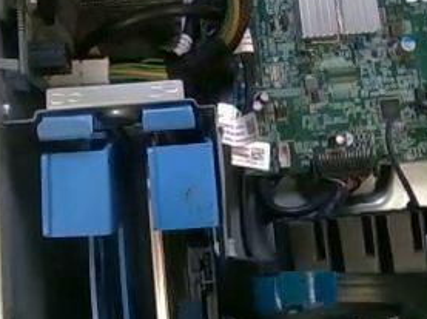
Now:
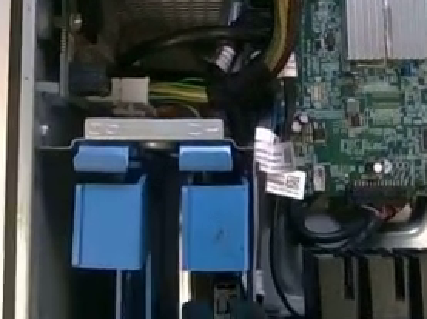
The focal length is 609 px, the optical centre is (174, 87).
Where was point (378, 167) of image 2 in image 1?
[340, 139]
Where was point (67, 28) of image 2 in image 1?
[23, 8]
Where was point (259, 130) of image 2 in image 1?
[221, 105]
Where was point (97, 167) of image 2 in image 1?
[62, 135]
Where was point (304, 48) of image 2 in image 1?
[259, 30]
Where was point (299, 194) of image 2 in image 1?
[265, 166]
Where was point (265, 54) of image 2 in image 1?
[221, 29]
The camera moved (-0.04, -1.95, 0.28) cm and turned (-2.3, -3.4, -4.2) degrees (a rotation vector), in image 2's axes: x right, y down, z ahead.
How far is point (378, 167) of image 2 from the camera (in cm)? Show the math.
In image 1: (340, 139)
Lens distortion: small
Without the rotation = (340, 139) rotated by (2.3, 3.4, 4.2) degrees = (375, 129)
Disparity in y = 129 − 167 = -38 px
Pixels from centre = 129 − 87 = 42 px
Depth = (focal length × move down − pixels from centre × move ahead) ÷ disparity = (609 × (-1.95) − 42 × 0.28) ÷ (-38) = (-1187.55 − 11.76) ÷ (-38) = -1199.31 ÷ (-38) = 31.6 cm
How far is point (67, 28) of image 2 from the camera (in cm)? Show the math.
In image 1: (23, 8)
Lens distortion: small
Without the rotation = (23, 8) rotated by (2.3, 3.4, 4.2) degrees = (67, -25)
Disparity in y = -25 − 28 = -53 px
Pixels from centre = -25 − 87 = -112 px
Depth = (focal length × move down − pixels from centre × move ahead) ÷ disparity = (609 × (-1.95) − (-112) × 0.28) ÷ (-53) = (-1187.55 − (-31.36)) ÷ (-53) = -1156.19 ÷ (-53) = 21.8 cm
